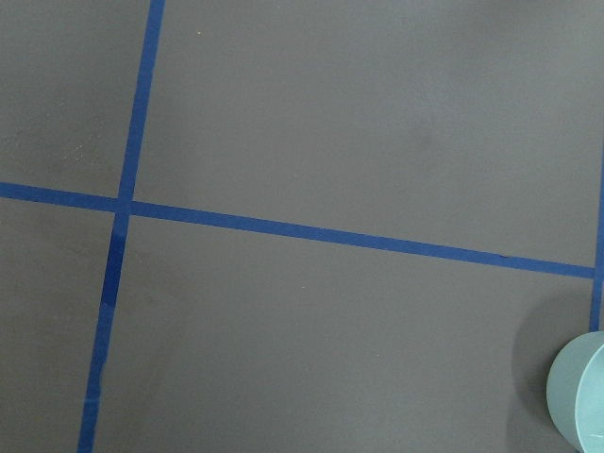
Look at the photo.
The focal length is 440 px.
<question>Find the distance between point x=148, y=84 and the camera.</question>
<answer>roughly 0.319 m</answer>
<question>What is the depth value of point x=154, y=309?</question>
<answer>roughly 0.314 m</answer>
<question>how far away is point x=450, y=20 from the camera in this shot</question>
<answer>roughly 0.365 m</answer>
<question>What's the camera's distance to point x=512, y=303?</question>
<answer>roughly 0.365 m</answer>
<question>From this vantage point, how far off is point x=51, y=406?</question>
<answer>roughly 0.299 m</answer>
